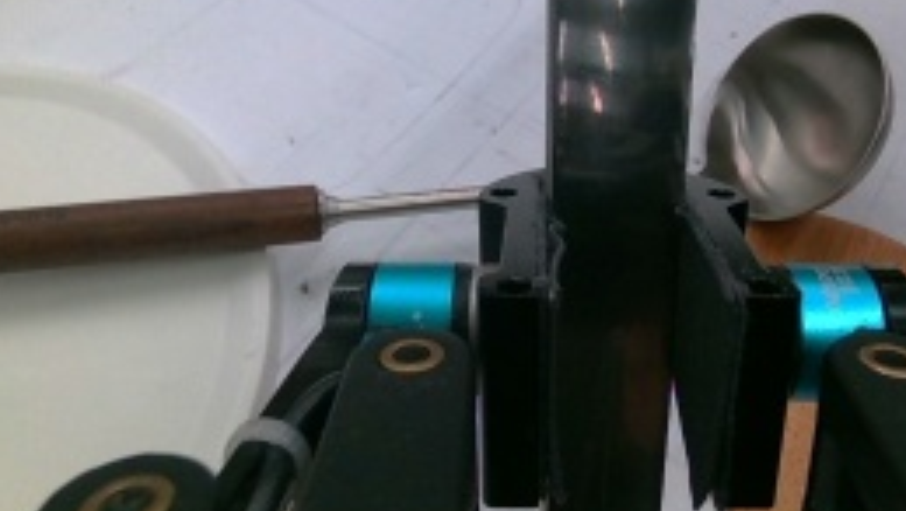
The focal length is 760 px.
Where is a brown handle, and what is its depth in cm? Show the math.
Location: (61, 236)
Endpoints: (68, 208), (73, 263)
Size in the image = √((73 − 68)² + (263 − 208)²) = 55 px
Real size ≈ 1.5 cm
Depth = focal length × real size ÷ size in the image = 760 × 1.5 ÷ 55 = 20.7 cm
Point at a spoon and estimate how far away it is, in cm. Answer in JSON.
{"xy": [802, 113], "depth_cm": 24.5}
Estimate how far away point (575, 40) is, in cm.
9.5
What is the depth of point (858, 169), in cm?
22.1
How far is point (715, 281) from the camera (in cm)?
8.4
